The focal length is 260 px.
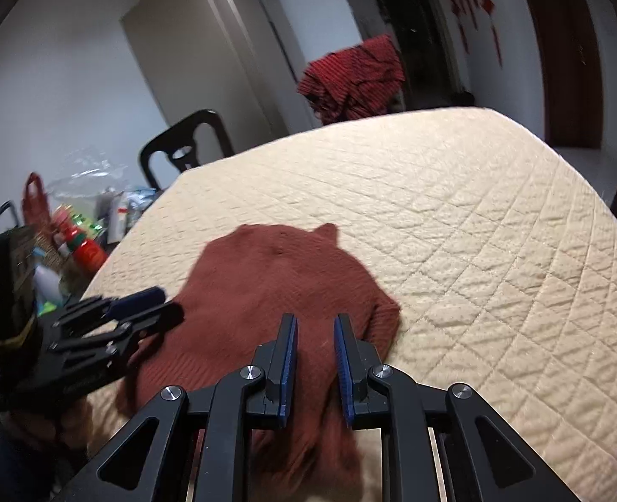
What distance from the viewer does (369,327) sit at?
0.470 ft

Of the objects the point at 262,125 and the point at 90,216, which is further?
the point at 262,125

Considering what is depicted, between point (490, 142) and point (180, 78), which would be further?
point (180, 78)

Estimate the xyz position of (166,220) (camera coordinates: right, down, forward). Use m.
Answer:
(-0.274, -0.060, 0.448)

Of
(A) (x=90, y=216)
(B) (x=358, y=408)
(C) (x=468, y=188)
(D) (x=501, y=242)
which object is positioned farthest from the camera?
(A) (x=90, y=216)

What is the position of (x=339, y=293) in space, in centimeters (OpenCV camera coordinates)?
(1.9, 2.5, 15.5)

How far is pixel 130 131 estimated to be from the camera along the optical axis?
0.917 m

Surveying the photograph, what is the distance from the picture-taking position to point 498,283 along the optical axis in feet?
0.471

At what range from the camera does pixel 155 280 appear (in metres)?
0.295

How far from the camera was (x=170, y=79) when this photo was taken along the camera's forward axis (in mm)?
920

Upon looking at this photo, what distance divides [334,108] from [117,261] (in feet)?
2.980

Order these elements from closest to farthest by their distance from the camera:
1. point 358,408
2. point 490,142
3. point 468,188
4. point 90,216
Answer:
point 358,408
point 468,188
point 490,142
point 90,216

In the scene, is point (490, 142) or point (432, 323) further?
point (490, 142)

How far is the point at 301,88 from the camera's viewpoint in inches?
37.00

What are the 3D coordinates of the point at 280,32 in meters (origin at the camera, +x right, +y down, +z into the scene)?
(-0.165, -1.232, 1.077)

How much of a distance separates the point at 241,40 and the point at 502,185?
109.4 cm

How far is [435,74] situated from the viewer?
2.163m

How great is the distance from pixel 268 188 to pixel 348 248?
0.660ft

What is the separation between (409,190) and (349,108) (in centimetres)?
82.0

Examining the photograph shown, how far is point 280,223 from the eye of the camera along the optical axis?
0.287 meters

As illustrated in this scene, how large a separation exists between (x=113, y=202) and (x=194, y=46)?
0.833m

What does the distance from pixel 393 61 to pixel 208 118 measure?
2.311ft

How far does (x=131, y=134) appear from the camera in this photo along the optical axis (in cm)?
92.4
